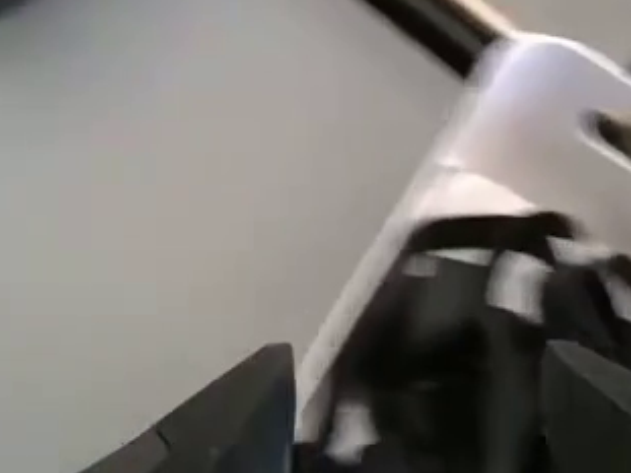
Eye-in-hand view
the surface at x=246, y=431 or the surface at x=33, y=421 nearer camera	the surface at x=246, y=431
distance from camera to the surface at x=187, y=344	9.4 inches
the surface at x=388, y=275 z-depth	8.6 inches
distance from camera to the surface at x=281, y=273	10.0 inches
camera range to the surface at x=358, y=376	8.8 inches
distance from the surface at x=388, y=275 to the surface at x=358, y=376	1.4 inches
